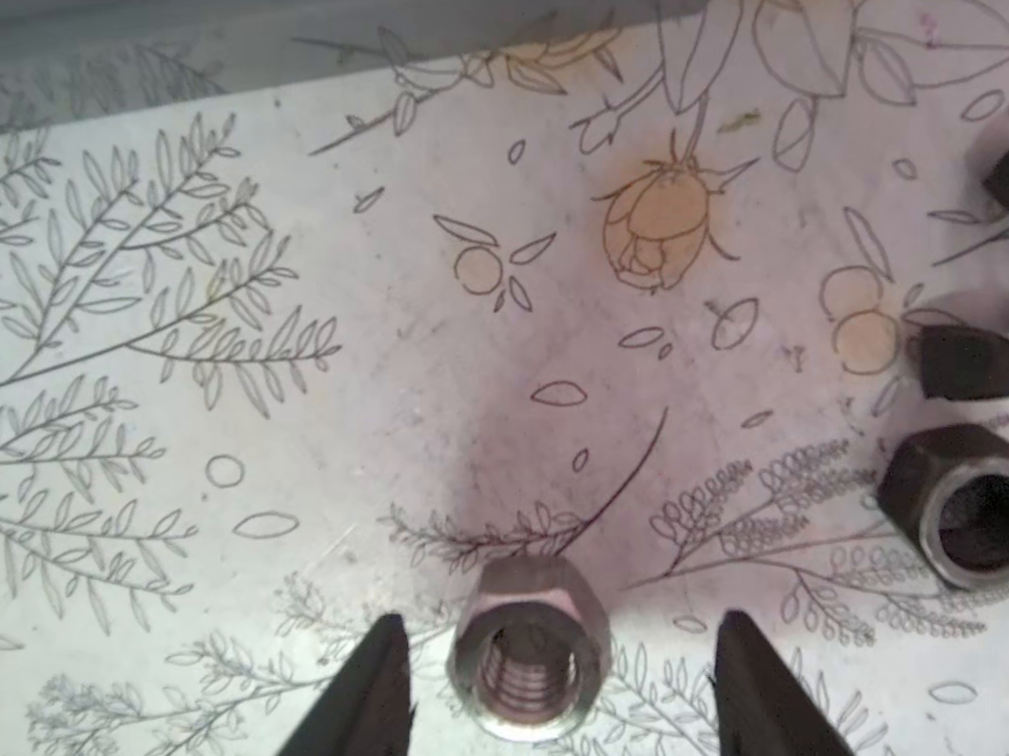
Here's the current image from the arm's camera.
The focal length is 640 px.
I'm curious how wide the silver nut @ (533,642) is.
Answer: 2.4 centimeters
Determine the distance from the silver nut @ (533,642) to the small black nut @ (964,495).
Options: 2.7 centimeters | 7.2 centimeters | 1.6 centimeters | 4.4 centimeters
Answer: 7.2 centimeters
